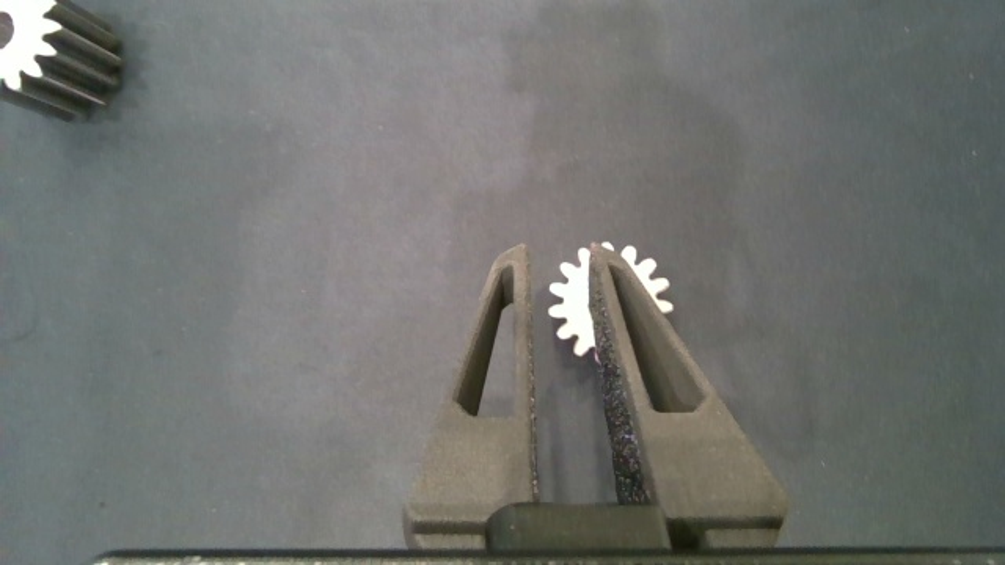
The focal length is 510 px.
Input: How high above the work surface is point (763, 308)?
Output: Its height is 0.0 cm.
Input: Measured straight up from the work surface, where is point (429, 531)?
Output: Its height is 13.6 cm.
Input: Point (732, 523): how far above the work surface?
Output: Its height is 13.2 cm.
